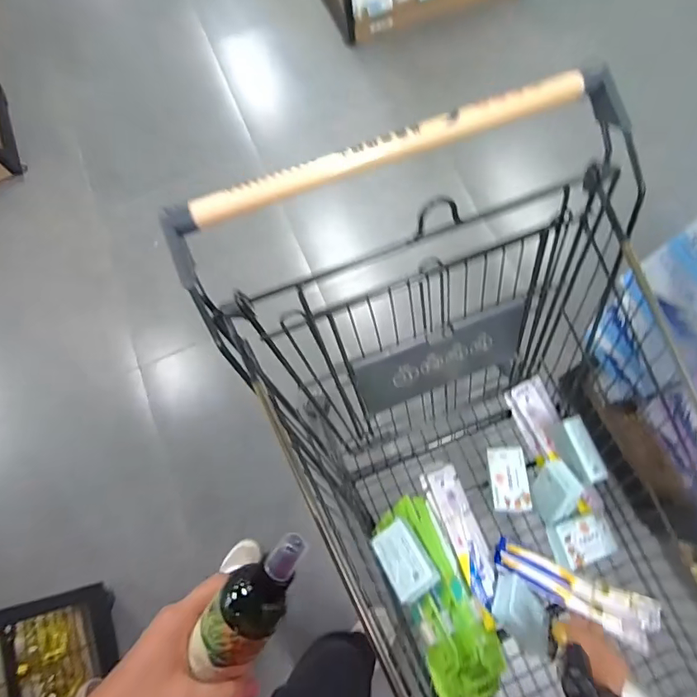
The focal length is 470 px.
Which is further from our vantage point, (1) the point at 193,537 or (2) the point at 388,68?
(2) the point at 388,68

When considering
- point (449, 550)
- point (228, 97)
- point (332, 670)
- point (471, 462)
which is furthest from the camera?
point (228, 97)

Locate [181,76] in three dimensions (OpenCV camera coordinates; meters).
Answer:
(-0.599, -0.983, 1.678)

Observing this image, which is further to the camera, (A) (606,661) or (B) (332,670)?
(B) (332,670)

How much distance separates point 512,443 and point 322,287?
1.698 feet

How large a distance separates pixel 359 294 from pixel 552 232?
0.807 feet

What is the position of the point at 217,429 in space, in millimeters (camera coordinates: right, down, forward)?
(-360, 221, 1340)

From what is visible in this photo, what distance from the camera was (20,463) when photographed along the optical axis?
53.35 inches

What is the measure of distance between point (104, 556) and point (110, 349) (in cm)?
56.7

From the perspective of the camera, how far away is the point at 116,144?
159.3cm

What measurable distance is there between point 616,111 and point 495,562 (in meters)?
0.641

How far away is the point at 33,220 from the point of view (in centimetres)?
158.1

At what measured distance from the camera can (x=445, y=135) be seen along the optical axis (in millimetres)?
489

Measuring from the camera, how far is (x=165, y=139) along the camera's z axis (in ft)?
5.218

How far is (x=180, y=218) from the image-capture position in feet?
1.565

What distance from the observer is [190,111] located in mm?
1617

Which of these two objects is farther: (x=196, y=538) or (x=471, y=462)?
(x=196, y=538)

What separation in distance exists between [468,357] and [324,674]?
47.9cm

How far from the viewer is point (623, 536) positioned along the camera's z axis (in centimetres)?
70.6

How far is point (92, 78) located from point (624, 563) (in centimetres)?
214.2

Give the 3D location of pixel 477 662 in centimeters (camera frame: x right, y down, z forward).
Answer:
(17.6, 42.3, 64.6)

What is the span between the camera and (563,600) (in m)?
0.676

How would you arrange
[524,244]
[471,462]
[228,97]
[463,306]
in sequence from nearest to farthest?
1. [524,244]
2. [463,306]
3. [471,462]
4. [228,97]
